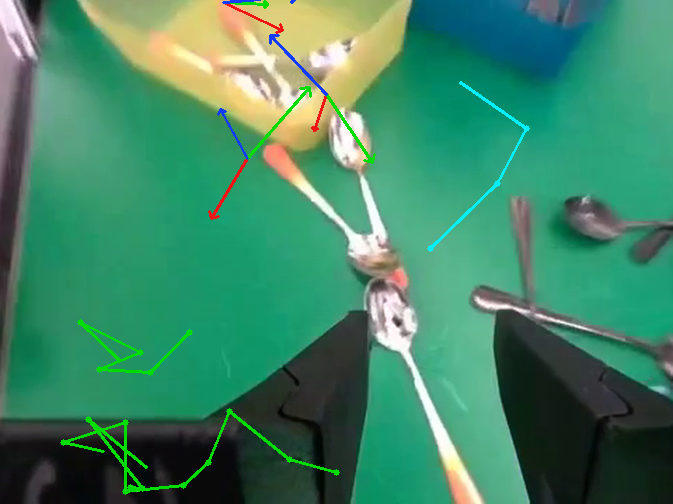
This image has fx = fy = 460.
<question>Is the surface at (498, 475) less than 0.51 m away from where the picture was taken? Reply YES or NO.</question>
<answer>YES.</answer>
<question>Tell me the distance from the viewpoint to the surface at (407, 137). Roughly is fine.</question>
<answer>It's 0.42 m away.</answer>
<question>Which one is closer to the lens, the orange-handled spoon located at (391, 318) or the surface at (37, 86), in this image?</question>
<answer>The orange-handled spoon located at (391, 318), it seems.</answer>
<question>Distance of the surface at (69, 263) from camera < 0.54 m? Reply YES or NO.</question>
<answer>YES.</answer>
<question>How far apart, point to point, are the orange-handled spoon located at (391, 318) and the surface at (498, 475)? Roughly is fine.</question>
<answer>My estimate is 0.13 m.</answer>
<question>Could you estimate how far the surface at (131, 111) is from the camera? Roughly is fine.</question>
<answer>About 0.47 m from the camera.</answer>
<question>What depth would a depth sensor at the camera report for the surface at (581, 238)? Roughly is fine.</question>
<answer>I'd estimate 0.35 m.</answer>
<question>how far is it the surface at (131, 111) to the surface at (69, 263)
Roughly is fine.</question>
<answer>Close to 0.16 m.</answer>
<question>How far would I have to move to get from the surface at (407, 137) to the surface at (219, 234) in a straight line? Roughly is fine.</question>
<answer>About 0.19 m apart.</answer>
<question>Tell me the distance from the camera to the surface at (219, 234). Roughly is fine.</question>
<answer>0.39 m, roughly.</answer>
